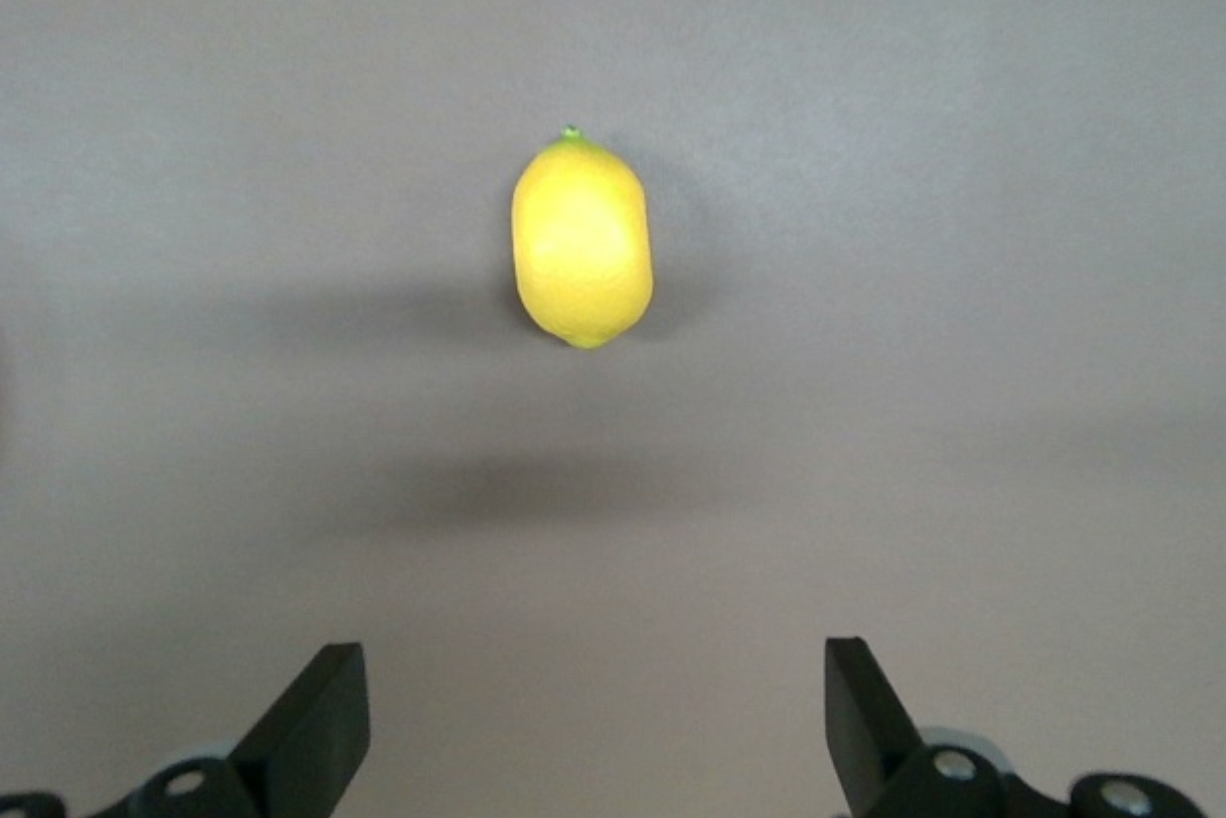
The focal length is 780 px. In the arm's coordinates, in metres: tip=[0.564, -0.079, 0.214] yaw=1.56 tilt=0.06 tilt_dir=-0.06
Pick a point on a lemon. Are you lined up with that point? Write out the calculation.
Lemon: at (578, 216)
Where the gripper would land: (623, 406)
Gap right in the image ≈ -0.014 m
Gap up in the image ≈ 0.092 m
Image right, in the arm's axes = (cos(yaw), sin(yaw)) = (cos(1.56), sin(1.56)) = (0.011, 1.000)
Image up, in the arm's axes = (-sin(yaw), cos(yaw)) = (-1.000, 0.011)
Move = gap right · image right + gap up · image up = -0.014 · (0.011, 1.000) + 0.092 · (-1.000, 0.011) = (-0.092, -0.013) m
Goal = tip + move = (0.564, -0.079) + (-0.092, -0.013) = (0.472, -0.092) m
Length of the move = √((-0.092)² + (-0.013)²) = 0.093 m
Lined up (within 0.02 m)? 0.093 ≥ 0.02, so no
